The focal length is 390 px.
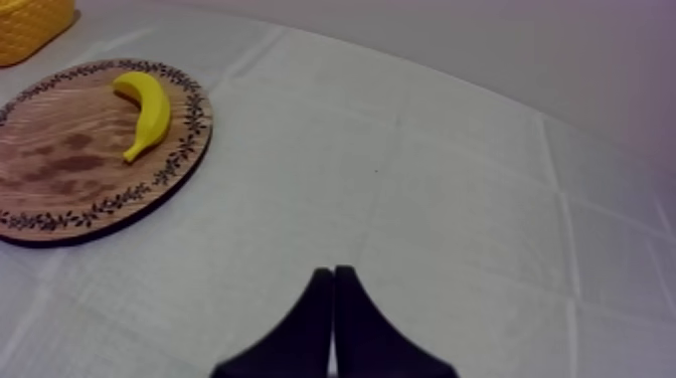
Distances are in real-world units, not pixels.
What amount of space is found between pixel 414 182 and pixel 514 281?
0.144 metres

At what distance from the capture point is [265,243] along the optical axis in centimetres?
31.1

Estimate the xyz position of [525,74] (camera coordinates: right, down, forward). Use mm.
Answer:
(289, -190, 577)

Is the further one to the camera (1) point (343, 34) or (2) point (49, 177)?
(1) point (343, 34)

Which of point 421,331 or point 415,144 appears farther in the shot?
point 415,144

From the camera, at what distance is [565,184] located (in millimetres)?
469

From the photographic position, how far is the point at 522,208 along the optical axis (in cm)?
41.4

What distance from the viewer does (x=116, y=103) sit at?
384 mm

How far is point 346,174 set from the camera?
0.390 meters

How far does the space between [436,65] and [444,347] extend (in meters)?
0.462

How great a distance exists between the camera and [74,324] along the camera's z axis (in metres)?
0.218

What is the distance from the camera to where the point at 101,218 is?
274mm

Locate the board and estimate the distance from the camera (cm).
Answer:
[60, 175], 29.6 cm

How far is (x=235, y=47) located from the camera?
0.524 meters

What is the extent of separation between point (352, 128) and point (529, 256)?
0.241 m

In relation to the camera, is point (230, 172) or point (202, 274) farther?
point (230, 172)

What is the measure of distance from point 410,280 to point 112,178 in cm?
28.1

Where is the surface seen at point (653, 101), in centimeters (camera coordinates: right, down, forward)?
(55.5, -16.4, 54.2)
